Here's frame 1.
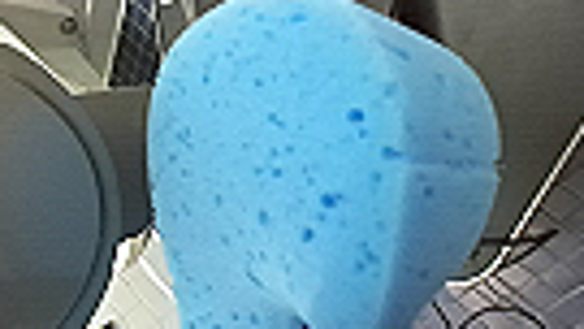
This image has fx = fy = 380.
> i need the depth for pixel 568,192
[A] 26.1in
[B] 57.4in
A
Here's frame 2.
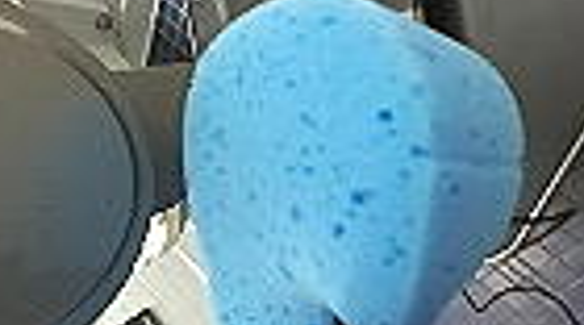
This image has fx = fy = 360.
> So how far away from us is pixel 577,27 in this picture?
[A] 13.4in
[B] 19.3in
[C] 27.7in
A
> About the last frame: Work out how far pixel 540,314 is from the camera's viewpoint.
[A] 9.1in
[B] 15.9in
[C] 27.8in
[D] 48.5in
C
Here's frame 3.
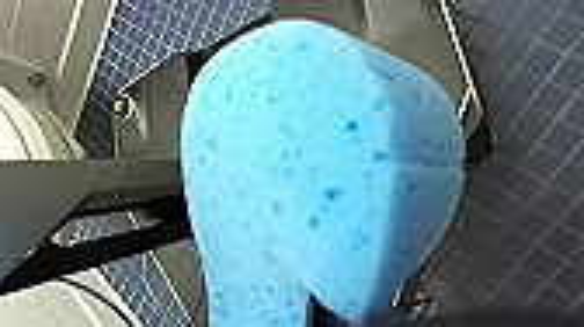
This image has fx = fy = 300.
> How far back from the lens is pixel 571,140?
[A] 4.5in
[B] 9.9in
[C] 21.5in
C
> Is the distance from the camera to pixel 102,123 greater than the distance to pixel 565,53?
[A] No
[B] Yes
B
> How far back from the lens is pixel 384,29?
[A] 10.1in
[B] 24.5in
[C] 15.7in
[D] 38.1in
C
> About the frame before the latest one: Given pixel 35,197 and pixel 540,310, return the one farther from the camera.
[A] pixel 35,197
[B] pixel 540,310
B
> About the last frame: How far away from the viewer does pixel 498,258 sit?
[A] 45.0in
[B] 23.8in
B
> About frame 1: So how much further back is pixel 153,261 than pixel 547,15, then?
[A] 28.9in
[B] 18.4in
A
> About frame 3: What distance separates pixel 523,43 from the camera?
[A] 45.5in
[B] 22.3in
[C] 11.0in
B
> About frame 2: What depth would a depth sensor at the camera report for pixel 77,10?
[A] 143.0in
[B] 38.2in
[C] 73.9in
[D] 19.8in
B
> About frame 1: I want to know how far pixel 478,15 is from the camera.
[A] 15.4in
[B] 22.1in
A
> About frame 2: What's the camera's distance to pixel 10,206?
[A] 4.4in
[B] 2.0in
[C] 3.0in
A
